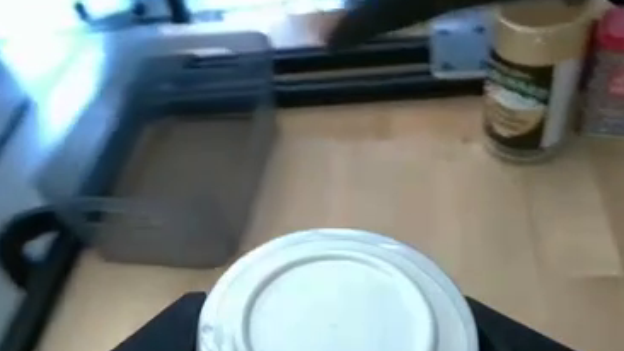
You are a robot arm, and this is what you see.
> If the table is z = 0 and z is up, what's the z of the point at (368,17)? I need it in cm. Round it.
~22 cm
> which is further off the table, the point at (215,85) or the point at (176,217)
the point at (176,217)
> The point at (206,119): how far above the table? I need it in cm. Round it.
~0 cm
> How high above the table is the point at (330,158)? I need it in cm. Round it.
~0 cm
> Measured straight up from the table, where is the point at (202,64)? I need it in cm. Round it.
~5 cm
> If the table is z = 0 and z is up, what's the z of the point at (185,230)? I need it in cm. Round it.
~4 cm
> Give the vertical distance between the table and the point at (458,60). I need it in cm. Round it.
~2 cm
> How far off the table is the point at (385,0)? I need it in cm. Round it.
~23 cm
